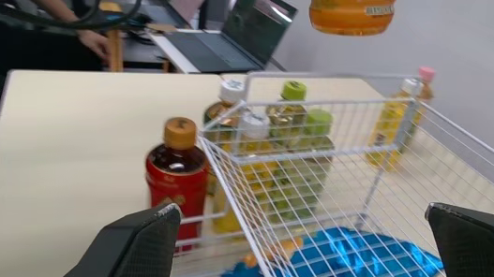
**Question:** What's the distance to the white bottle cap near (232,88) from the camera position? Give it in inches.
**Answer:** Roughly 17.0 inches from the viewpoint.

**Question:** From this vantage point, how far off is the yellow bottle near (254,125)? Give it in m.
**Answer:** Somewhere near 0.366 meters.

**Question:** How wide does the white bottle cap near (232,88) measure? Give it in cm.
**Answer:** 2.8 centimeters

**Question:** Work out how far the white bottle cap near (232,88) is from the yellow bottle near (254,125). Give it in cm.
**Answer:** Best guess: 9.1 centimeters.

